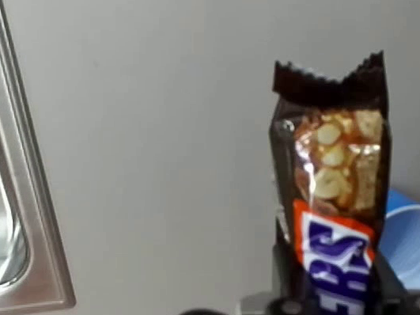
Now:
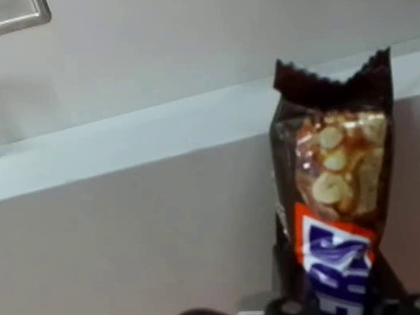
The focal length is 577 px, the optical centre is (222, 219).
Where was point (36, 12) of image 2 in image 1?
[61, 299]
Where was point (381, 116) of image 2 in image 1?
moved
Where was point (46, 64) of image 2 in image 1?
out of view
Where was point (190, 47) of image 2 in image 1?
out of view
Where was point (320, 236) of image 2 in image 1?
moved
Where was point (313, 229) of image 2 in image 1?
moved
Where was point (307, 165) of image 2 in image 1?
moved
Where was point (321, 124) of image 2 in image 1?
moved
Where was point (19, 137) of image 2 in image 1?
out of view
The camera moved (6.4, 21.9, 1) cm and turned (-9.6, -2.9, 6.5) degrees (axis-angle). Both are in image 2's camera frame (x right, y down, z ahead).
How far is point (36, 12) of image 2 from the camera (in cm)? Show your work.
Match in image 1: (61, 299)
Lens distortion: small
Without the rotation = (61, 299) rotated by (9.6, 2.9, -6.5) degrees = (98, 217)
Shift in y = 217 - 12 = 205 px
Pixels from centre = 217 - 219 = -2 px
Depth = (focal length * move down - pixels from centre * move ahead) / shift = (577 * 21.9 - (-2) * 1) / 205 = (12636.3 - (-2)) / 205 = 12638.3 / 205 = 61.7 cm
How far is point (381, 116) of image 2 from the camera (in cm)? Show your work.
Match in image 1: it moved, so can't triangulate
Depth by eye ~ 14.5 cm
